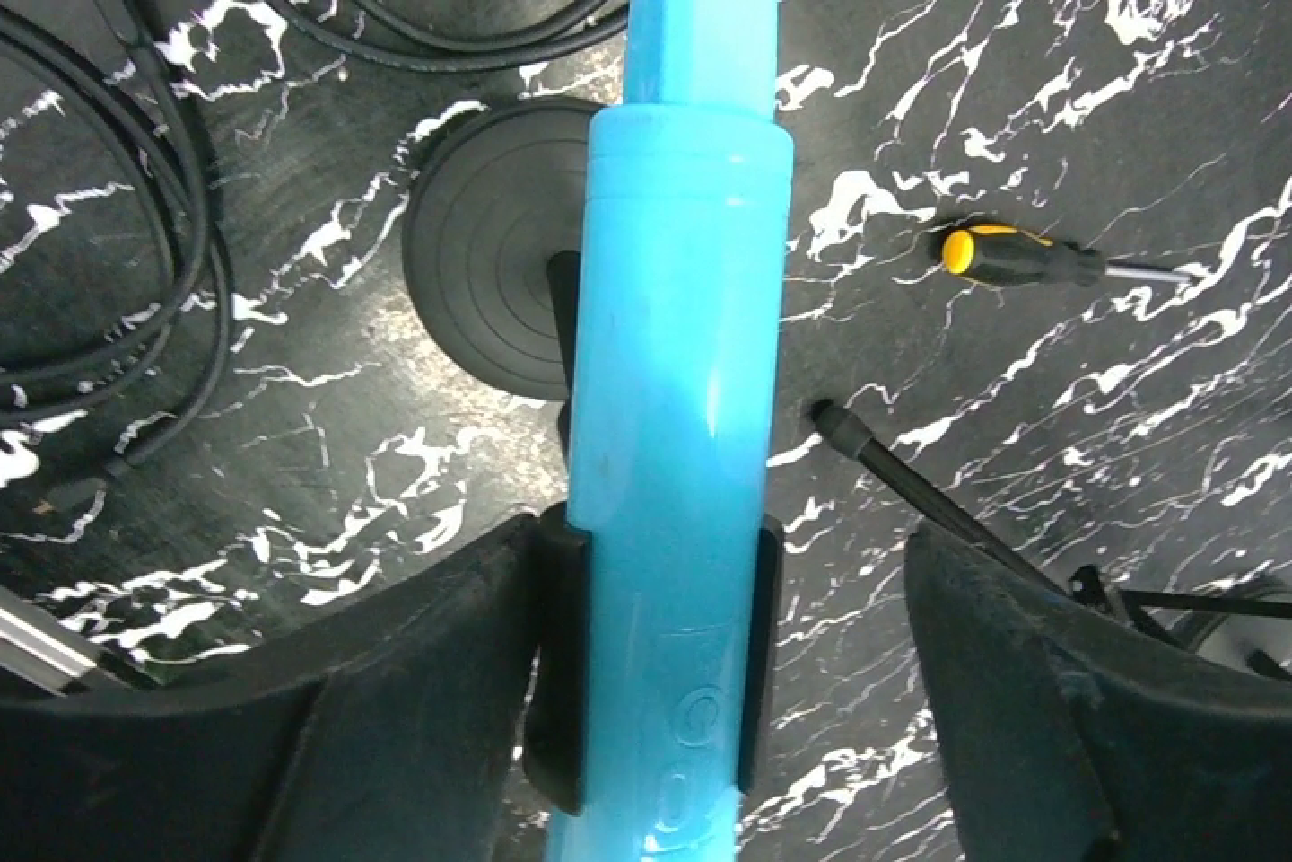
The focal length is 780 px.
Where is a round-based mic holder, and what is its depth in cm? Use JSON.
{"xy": [483, 270], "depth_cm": 28.8}
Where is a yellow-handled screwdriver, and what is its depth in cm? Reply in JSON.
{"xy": [1021, 257], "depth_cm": 33.0}
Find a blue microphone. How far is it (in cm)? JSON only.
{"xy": [680, 360], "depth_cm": 11.1}
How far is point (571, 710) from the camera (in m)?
0.121
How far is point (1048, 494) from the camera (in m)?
0.437
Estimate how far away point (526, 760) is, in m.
0.128
